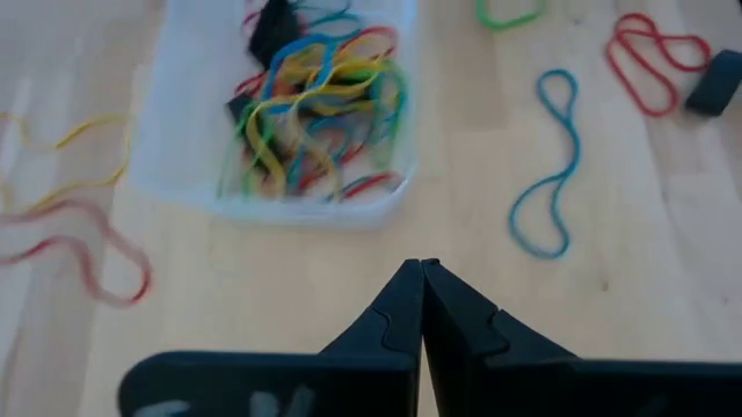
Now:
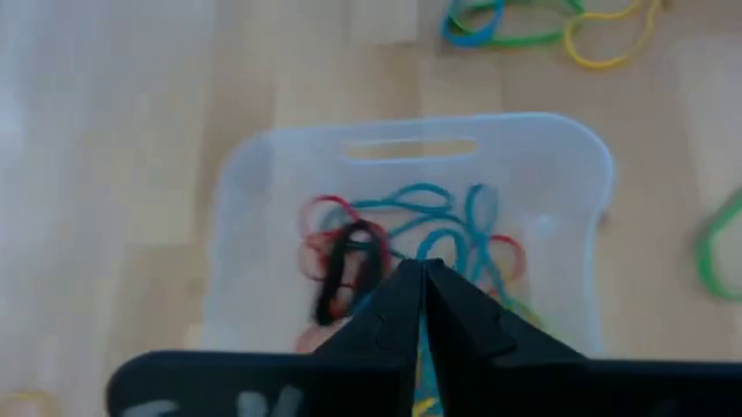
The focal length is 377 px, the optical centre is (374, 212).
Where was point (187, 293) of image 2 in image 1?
[138, 47]
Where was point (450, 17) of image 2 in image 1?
out of view
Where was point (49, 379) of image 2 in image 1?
[22, 108]
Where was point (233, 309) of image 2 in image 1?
[173, 54]
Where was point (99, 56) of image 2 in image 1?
out of view
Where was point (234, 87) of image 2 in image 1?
out of view
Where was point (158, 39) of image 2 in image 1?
out of view
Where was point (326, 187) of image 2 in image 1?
out of view
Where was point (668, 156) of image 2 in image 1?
out of view
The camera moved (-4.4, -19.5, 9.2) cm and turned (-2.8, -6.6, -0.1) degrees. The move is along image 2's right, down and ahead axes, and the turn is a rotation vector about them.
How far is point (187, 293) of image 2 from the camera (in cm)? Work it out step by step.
Match in image 1: (138, 47)
Lens distortion: small
With the camera's turn undone = (138, 47) rotated by (2.8, 6.6, 0.1) degrees = (191, 35)
Shift in y = 35 - 293 = -258 px
Pixels from centre = 35 - 212 = -177 px
Depth = (focal length · move down - pixels from centre · move ahead) / shift = (377 · (-19.5) - (-177) · 9.2) / (-258) = (-7351.5 - (-1628.4)) / (-258) = -5723.1 / (-258) = 22.2 cm
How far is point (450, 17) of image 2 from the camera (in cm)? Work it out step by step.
Match in image 1: out of view, so can't triangulate
Depth by eye ≈ 23.2 cm
